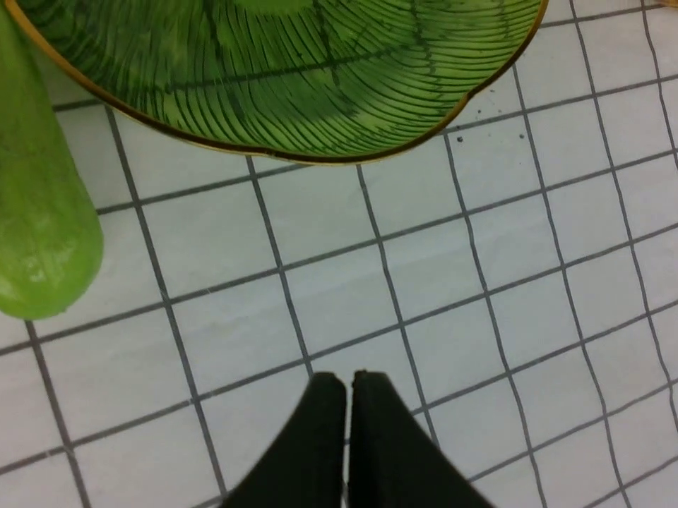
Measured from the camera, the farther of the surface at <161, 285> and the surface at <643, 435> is the surface at <643, 435>.
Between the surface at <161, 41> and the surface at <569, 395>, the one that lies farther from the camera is the surface at <569, 395>.
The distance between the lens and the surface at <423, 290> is 29.5 cm.
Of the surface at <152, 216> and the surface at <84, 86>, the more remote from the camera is the surface at <152, 216>.
